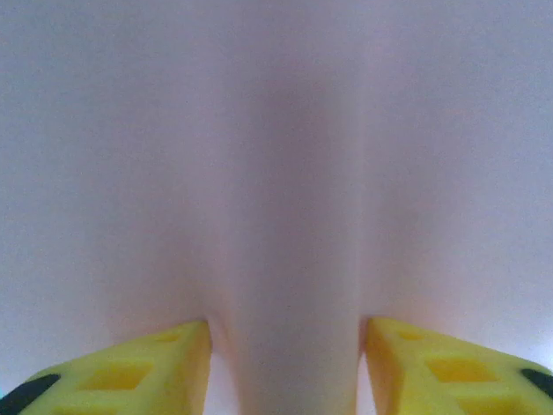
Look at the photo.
Does the spot at (500, 60) sit beyond the 3.2 cm mark from the camera? Reply YES or NO.
YES

Does the spot at (398, 152) sit beyond the 15 cm mark from the camera? Reply YES or NO.
NO

Does the spot at (405, 33) sit beyond the 4 cm mark from the camera? Reply YES or NO.
YES

Does the spot at (133, 185) sit beyond the 10 cm mark from the camera? Reply YES or NO.
NO

Does the spot at (421, 330) sit beyond the 10 cm mark from the camera? Reply YES or NO.
NO

Does the spot at (348, 86) sit beyond the 10 cm mark from the camera? Reply YES or NO.
NO

Tell me the distance between the camera and the spot at (92, 117). Reply in plain English.
7.0 cm, roughly.

